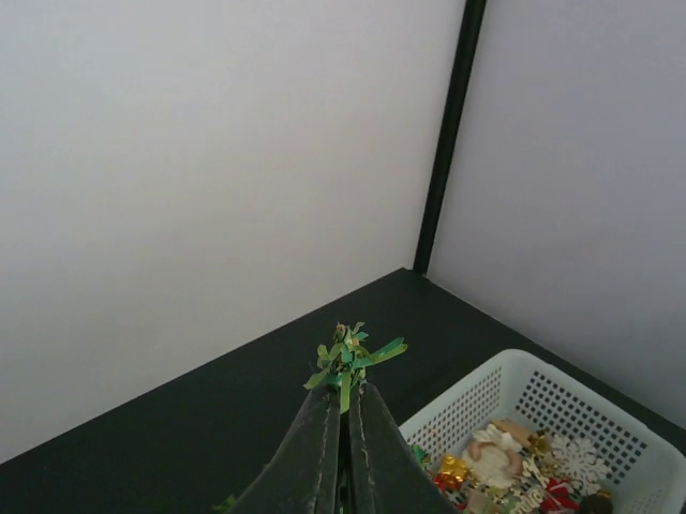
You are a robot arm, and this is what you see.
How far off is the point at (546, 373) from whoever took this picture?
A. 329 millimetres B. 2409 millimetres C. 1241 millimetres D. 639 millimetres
D
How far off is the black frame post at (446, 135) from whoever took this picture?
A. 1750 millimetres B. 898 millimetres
B
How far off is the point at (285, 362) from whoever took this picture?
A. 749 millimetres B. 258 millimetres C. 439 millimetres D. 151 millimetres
A
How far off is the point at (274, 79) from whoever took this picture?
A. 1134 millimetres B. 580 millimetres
B
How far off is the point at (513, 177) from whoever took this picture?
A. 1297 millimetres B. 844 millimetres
B
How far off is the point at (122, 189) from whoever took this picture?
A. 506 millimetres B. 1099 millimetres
A
